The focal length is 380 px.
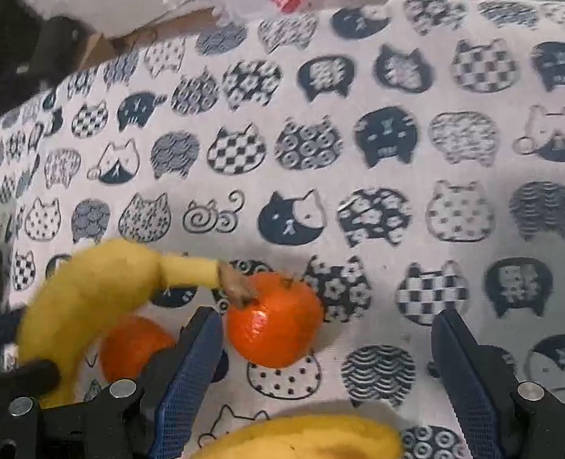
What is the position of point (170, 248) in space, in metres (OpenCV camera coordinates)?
(-0.073, 0.012, 0.238)

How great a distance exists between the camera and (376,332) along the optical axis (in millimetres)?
187

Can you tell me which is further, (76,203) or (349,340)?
(76,203)

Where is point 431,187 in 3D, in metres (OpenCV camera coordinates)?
(0.082, -0.023, 0.195)

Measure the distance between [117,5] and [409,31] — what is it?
89.4cm

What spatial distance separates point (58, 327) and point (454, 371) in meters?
0.15

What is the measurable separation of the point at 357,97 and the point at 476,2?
0.349 ft

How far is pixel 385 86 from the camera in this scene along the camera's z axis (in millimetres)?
208

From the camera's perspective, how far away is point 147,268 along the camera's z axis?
15.5cm

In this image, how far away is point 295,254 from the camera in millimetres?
213

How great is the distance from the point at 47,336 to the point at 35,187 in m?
0.20

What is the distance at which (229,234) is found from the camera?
0.23 meters

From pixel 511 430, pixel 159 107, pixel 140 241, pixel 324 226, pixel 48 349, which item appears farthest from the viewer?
pixel 159 107

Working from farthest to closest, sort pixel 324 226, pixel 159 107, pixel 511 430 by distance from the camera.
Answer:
pixel 159 107
pixel 324 226
pixel 511 430

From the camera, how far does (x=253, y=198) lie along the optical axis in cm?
23.0

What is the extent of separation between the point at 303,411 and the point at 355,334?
5.2cm

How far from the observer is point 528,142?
0.18 metres

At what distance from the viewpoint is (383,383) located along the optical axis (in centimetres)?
17.7

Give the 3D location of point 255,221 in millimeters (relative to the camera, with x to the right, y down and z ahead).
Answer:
(-16, -5, 225)

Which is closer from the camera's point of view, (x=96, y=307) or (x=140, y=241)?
(x=96, y=307)

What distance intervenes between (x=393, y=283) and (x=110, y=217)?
7.82 inches

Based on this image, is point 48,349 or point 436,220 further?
point 436,220

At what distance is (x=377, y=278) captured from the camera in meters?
0.20
